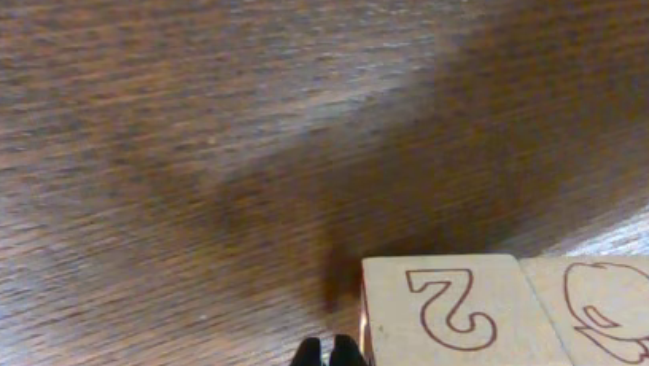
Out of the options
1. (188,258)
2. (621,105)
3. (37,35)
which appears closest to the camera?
(37,35)

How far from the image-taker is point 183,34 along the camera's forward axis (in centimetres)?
7.4

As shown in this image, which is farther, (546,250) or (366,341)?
(546,250)

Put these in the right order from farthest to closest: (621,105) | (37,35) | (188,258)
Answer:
(621,105)
(188,258)
(37,35)

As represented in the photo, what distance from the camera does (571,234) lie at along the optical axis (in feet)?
0.404

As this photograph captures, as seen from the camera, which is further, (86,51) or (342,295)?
(342,295)

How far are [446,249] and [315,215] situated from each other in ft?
0.107

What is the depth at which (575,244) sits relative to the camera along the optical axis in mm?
125

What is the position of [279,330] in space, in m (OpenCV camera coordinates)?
(-0.009, 0.029, 0.104)

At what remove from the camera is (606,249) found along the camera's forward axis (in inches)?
5.14

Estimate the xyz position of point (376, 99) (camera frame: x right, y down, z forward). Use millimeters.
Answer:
(9, -14, 89)

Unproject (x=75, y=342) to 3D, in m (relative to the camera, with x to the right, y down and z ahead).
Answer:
(-0.043, 0.027, 0.089)

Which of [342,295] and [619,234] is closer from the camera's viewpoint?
[342,295]

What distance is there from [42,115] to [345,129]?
1.82 inches

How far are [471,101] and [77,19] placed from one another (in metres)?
0.066

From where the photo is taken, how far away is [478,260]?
3.90 inches

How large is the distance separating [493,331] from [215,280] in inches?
1.91

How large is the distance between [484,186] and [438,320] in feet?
0.111

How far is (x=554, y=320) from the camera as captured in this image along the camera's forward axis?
0.086 meters

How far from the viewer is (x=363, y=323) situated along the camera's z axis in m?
0.100

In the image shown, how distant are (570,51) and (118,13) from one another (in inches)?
3.19

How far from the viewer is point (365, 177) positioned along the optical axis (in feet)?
0.312

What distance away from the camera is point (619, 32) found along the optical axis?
101 mm
